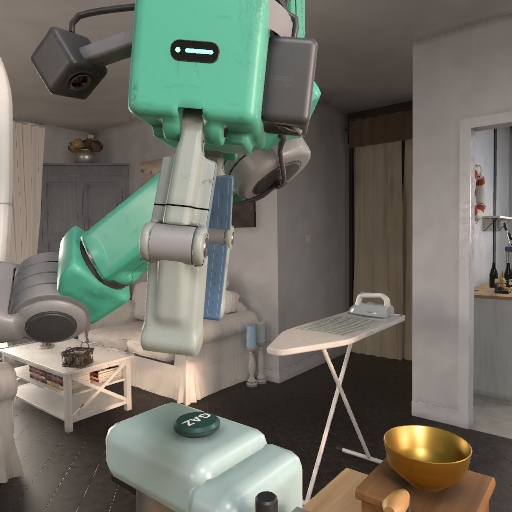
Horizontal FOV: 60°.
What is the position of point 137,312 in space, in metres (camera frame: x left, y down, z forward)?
(1.322, 0.630, 4.914)

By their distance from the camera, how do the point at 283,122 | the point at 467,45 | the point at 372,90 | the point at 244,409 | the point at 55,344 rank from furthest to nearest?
the point at 372,90 > the point at 55,344 > the point at 244,409 > the point at 467,45 > the point at 283,122

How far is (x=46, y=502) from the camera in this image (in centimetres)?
230.5

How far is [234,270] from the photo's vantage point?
443.6 cm

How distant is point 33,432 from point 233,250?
7.515 ft

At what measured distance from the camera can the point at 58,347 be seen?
3.82m

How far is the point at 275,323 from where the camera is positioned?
414.1 cm

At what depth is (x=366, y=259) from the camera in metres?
4.98

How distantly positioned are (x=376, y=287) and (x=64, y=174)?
12.914 ft

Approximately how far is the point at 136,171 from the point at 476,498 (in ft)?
17.33

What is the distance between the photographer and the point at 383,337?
4.89m

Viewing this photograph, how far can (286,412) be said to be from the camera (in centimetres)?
344.6

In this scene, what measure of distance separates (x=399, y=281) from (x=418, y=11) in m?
2.71

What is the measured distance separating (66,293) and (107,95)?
4317 millimetres

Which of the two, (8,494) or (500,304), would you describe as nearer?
(8,494)

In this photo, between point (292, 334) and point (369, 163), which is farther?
point (369, 163)

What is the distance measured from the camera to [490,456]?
107.16 inches

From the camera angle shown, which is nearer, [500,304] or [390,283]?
[500,304]

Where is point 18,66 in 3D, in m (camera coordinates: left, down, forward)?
(1.951, -1.557, 3.617)

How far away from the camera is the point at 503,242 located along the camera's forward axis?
553.9 cm

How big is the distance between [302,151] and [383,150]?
15.121ft

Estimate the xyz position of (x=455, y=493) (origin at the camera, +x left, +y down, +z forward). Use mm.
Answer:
(-260, 309, 573)

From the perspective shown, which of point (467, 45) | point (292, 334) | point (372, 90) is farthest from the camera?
point (372, 90)
